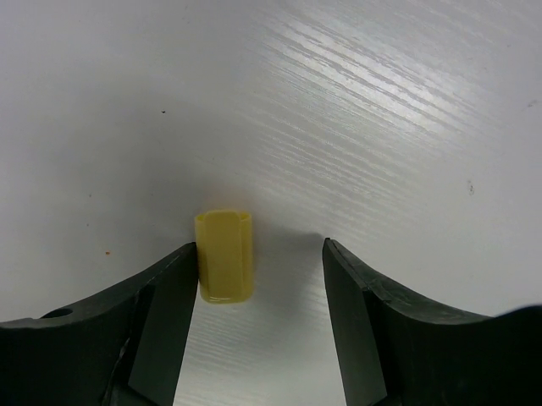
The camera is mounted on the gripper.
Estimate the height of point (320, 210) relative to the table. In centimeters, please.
0.0 cm.
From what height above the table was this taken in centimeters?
14.2 cm.
